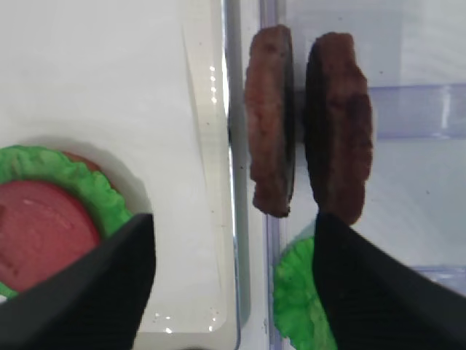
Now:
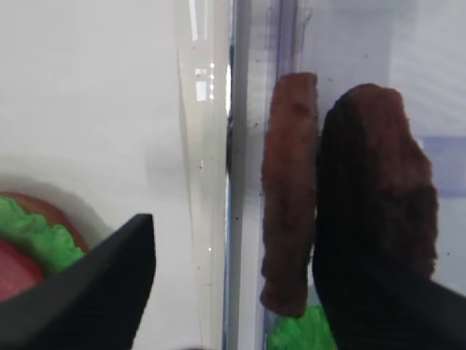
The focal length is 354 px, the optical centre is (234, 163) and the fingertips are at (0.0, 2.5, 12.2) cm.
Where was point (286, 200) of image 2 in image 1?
[261, 112]
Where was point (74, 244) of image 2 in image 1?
[110, 187]
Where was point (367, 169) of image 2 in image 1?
[322, 90]
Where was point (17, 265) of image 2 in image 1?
[67, 203]
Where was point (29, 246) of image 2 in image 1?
[76, 191]
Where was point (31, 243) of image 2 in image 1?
[77, 188]
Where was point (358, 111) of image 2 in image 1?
[319, 50]
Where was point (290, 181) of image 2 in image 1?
[262, 99]
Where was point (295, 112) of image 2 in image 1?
[266, 51]
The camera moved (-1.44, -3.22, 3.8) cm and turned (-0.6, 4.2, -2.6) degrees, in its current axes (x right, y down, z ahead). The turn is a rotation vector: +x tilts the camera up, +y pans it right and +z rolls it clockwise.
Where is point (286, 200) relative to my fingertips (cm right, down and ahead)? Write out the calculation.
In image 1: (261, 112)
Lens distortion: small
Corrected for the turn = (261, 112) rotated by (0.6, -4.2, 2.6) degrees = (237, 109)
Disparity in y = 109 - 200 = -91 px
Pixels from centre = 109 - 163 = -54 px
Depth = (focal length × move down - pixels from centre × move ahead) / disparity = (354 × (-3.22) - (-54) × 3.8) / (-91) = (-1139.88 - (-205.2)) / (-91) = -934.68 / (-91) = 10.3 cm
Right of the camera = (x - centre x) × depth / focal length = (286 - 234) × 10.3 / 354 = 1.5 cm
Down from the camera = (y - centre y) × depth / focal length = (200 - 163) × 10.3 / 354 = 1.1 cm
From the fingertips = (right, down, depth) - fingertips = (1.5, 1.1, 10.3) - (0.0, 2.5, 12.2) = (1.5, -1.4, -1.9) cm
Would the fingertips close on that exact spot? no
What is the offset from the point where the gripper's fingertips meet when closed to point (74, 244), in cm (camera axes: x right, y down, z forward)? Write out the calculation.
In image 1: (110, 187)
Lens distortion: small
Corrected for the turn = (110, 187) rotated by (0.6, -4.2, 2.6) degrees = (79, 178)
Disparity in y = 178 - 244 = -66 px
Pixels from centre = 178 - 163 = 15 px
Depth = (focal length × move down - pixels from centre × move ahead) / disparity = (354 × (-3.22) - 15 × 3.8) / (-66) = (-1139.88 - 57) / (-66) = -1196.88 / (-66) = 18.1 cm
Right of the camera = (x - centre x) × depth / focal length = (74 - 234) × 18.1 / 354 = -8.2 cm
Down from the camera = (y - centre y) × depth / focal length = (244 - 163) × 18.1 / 354 = 4.1 cm
From the fingertips = (right, down, depth) - fingertips = (-8.2, 4.1, 18.1) - (0.0, 2.5, 12.2) = (-8.2, 1.6, 5.9) cm
Would the fingertips close on that exact spot? no
